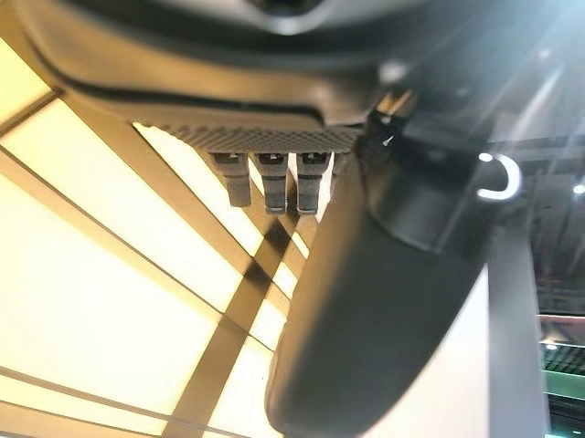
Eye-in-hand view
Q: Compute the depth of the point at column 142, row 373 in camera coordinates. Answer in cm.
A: About 60.8 cm
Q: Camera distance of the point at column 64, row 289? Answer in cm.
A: About 47.7 cm
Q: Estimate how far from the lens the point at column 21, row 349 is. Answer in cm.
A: About 42.6 cm
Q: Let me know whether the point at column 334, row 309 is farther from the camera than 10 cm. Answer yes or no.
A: No
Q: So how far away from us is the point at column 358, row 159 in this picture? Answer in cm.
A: About 6.1 cm
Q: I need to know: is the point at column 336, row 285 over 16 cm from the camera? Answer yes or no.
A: No
